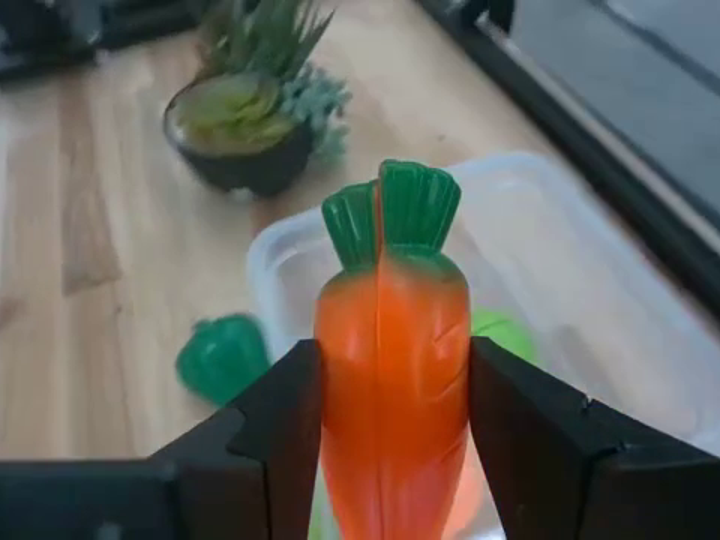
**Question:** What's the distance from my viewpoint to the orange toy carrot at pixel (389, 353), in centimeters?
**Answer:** It's roughly 9.3 centimeters from the lens.

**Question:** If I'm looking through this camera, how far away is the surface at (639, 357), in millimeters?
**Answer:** It's roughly 267 millimeters from the lens.

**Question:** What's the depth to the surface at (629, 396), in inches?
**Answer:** 10.1 inches, roughly.

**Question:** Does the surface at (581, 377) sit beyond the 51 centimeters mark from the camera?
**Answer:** no

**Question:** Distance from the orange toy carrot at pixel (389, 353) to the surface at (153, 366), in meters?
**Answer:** I'd say 0.230 meters.

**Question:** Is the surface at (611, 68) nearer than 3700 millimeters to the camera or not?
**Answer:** yes

